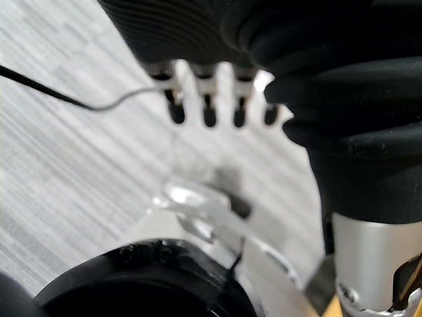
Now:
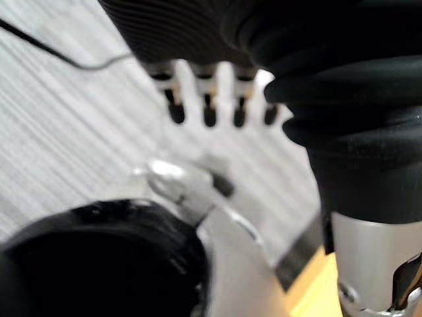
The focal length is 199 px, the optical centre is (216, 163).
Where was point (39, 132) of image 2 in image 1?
[61, 167]
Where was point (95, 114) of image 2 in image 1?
[113, 146]
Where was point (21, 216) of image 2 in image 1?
[46, 252]
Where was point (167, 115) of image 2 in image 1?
[181, 141]
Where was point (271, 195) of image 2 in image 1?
[292, 214]
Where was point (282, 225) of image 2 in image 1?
[306, 245]
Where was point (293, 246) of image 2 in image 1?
[319, 267]
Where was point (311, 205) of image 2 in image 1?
hidden
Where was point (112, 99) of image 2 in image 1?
[128, 130]
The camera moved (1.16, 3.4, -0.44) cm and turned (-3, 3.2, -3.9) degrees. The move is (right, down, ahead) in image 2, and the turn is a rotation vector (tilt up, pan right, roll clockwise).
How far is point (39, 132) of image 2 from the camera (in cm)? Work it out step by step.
Same point in image 1: (61, 167)
Lens distortion: small
With the camera's turn undone = (61, 167) rotated by (3, -3.2, 3.9) degrees = (42, 145)
Disparity in y = 145 - 132 = 13 px
Pixels from centre = 145 - 163 = -18 px
Depth = (focal length × move down - pixels from centre × move ahead) / disparity = (199 × 3.4 - (-18) × (-0.44)) / 13 = (676.6 - 7.92) / 13 = 668.68 / 13 = 51.4 cm
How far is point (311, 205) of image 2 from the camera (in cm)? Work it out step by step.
Same point in image 1: hidden, so can't triangulate
Depth ≈ 65.4 cm
